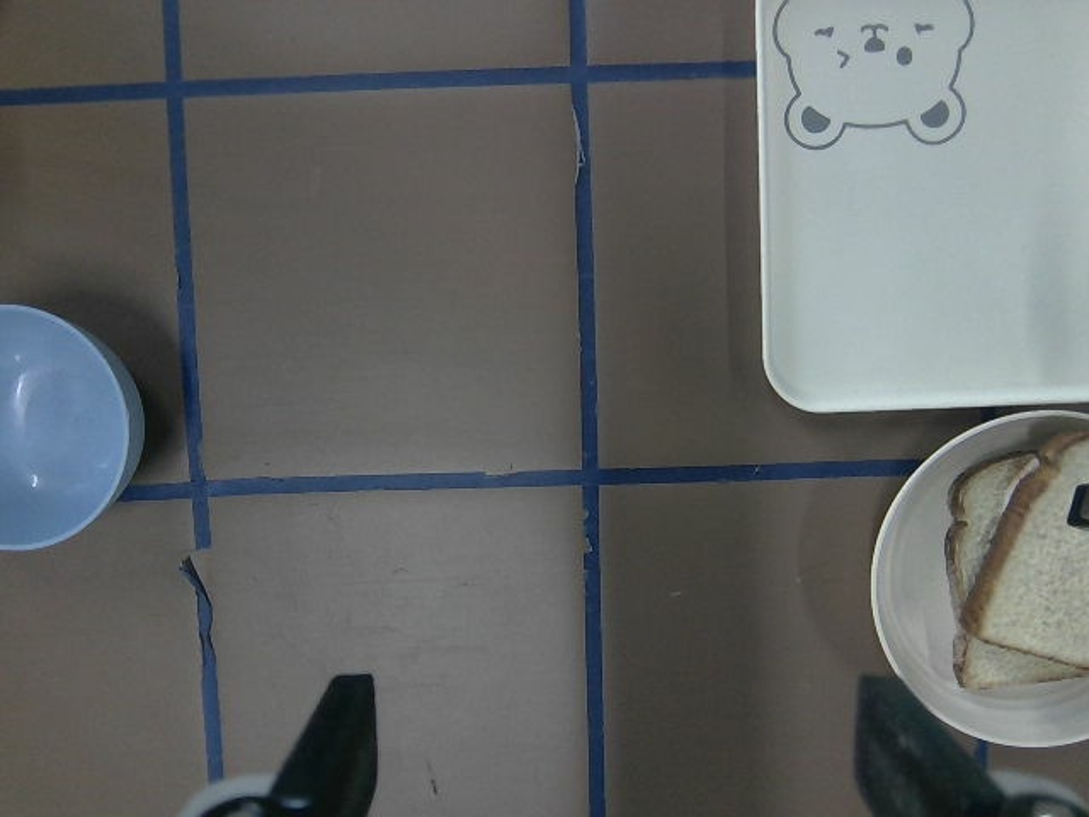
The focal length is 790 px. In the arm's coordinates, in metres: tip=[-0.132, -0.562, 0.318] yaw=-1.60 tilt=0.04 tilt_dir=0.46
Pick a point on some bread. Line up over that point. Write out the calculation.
Bread: pixel (1026, 605)
Where the gripper would land: (580, 468)
Offset right in the picture ≈ 0.258 m
Offset up in the picture ≈ -0.076 m
Picture right, in the arm's axes = (cos(yaw), sin(yaw)) = (cos(-1.60), sin(-1.60)) = (-0.029, -1.000)
Picture up, in the arm's axes = (-sin(yaw), cos(yaw)) = (1.000, -0.029)
Move = offset right * picture right + offset up * picture up = 0.258 * (-0.029, -1.000) + (-0.076) * (1.000, -0.029) = (-0.083, -0.256) m
Goal = tip + move = (-0.132, -0.562) + (-0.083, -0.256) = (-0.215, -0.818) m
Distance to move = sqrt((-0.083)^2 + (-0.256)^2) = 0.269 m
Lined up before moving (within 0.02 m)? 0.269 >= 0.02, so no
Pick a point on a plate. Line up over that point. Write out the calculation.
Plate: pixel (909, 586)
Where the gripper would land: (580, 468)
Offset right in the picture ≈ 0.199 m
Offset up in the picture ≈ -0.072 m
Picture right, in the arm's axes = (cos(yaw), sin(yaw)) = (cos(-1.60), sin(-1.60)) = (-0.029, -1.000)
Picture up, in the arm's axes = (-sin(yaw), cos(yaw)) = (1.000, -0.029)
Move = offset right * picture right + offset up * picture up = 0.199 * (-0.029, -1.000) + (-0.072) * (1.000, -0.029) = (-0.078, -0.197) m
Goal = tip + move = (-0.132, -0.562) + (-0.078, -0.197) = (-0.210, -0.759) m
Distance to move = sqrt((-0.078)^2 + (-0.197)^2) = 0.212 m
Lined up before moving (within 0.02 m)? 0.212 >= 0.02, so no
